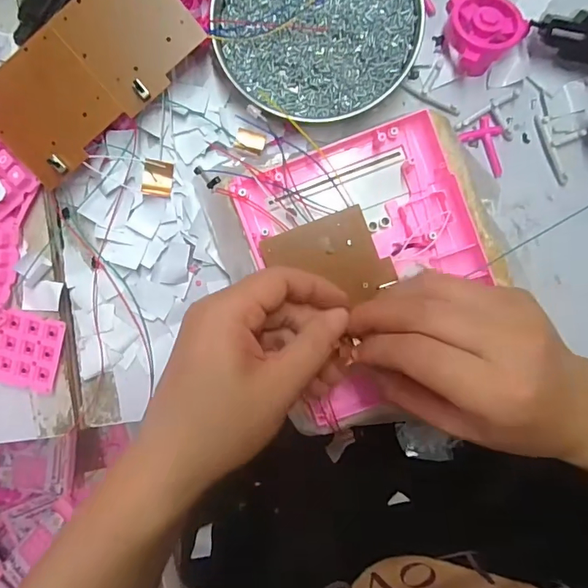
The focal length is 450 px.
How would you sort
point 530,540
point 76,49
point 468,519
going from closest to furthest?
1. point 76,49
2. point 530,540
3. point 468,519

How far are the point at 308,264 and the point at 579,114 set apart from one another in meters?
0.217

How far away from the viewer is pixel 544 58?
31.7 centimetres

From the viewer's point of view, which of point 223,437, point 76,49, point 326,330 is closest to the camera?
point 223,437

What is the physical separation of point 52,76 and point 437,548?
452mm

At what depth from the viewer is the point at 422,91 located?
317 mm

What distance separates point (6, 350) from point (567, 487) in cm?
40.0

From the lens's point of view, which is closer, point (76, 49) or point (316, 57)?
point (76, 49)

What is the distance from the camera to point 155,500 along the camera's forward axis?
203 millimetres

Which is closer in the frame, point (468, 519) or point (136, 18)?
point (136, 18)

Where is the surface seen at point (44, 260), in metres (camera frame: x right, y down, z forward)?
(-0.173, -0.023, 0.305)

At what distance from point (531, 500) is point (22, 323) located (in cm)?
38.6

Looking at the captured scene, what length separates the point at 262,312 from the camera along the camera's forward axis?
0.226 metres

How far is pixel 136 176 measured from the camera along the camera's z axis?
310 mm

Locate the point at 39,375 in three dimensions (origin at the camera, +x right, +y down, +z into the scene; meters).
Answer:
(-0.175, 0.056, 0.306)

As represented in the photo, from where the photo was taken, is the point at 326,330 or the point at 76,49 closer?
the point at 326,330

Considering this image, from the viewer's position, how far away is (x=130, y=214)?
0.315 meters

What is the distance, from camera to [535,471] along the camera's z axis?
1.157 ft

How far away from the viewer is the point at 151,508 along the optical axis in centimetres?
20.4

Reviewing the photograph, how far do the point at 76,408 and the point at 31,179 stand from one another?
0.532ft

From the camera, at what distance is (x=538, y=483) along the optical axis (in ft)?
1.148

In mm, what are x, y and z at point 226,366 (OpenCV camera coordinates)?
(-31, 33, 208)

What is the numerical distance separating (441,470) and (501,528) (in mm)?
58
